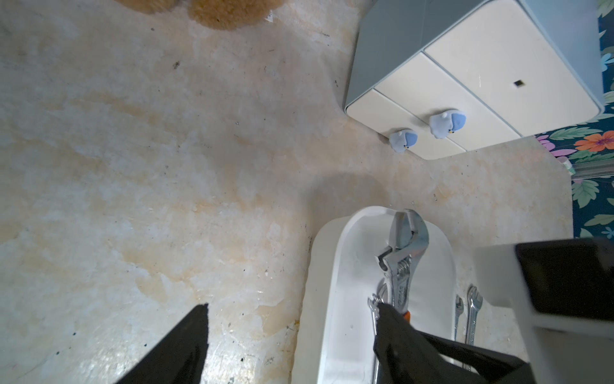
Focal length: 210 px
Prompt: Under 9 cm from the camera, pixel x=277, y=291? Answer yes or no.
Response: No.

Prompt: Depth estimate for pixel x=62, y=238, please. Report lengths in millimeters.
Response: 156 mm.

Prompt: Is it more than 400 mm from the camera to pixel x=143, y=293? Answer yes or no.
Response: No.

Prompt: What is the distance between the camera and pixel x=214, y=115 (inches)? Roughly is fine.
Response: 8 in.

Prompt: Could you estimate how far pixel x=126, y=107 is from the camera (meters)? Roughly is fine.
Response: 0.18 m.

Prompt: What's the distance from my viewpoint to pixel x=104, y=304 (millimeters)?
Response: 162 mm.

